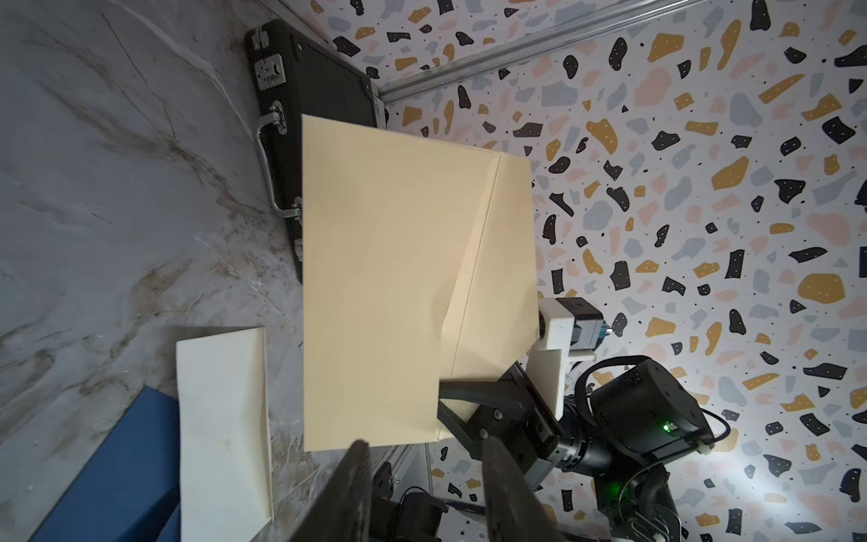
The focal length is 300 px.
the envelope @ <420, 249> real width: 0.15 meters
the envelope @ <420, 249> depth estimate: 0.18 meters
